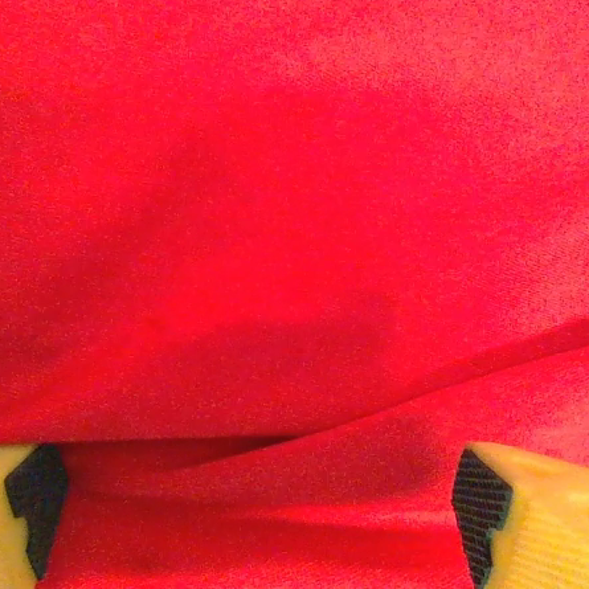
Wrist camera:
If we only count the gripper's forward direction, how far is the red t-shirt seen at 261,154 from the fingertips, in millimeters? 24
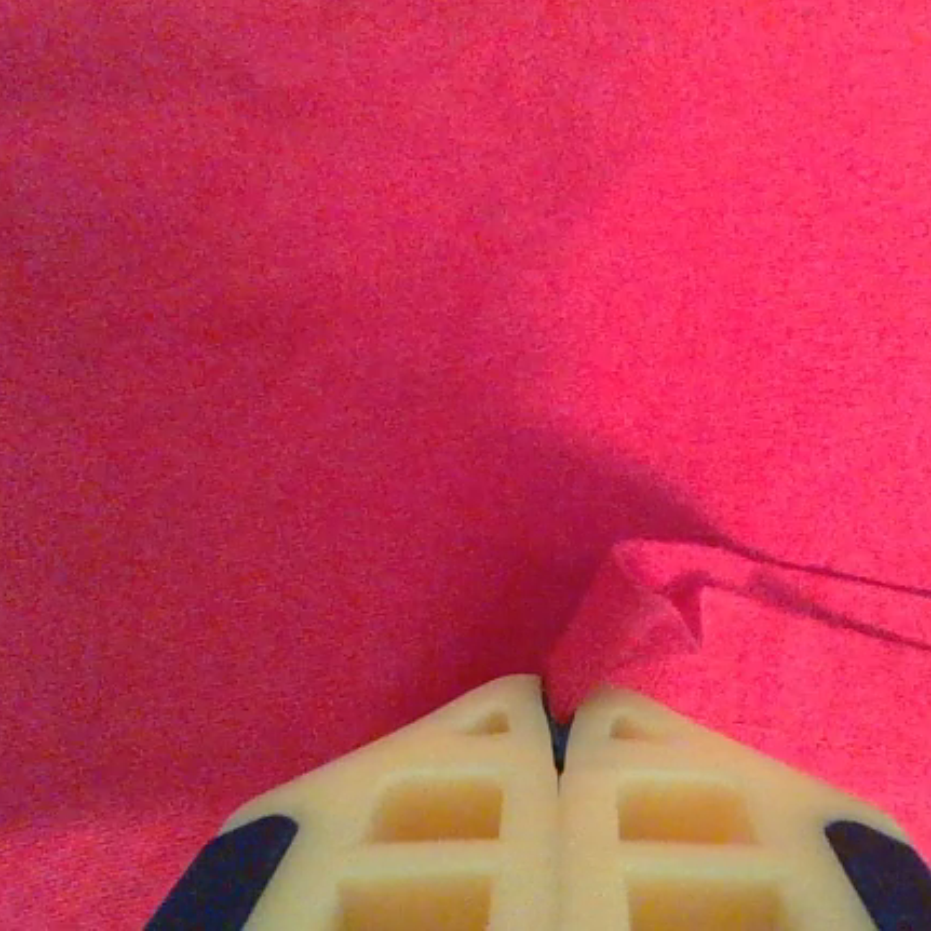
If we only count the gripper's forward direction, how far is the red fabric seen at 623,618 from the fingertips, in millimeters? 17
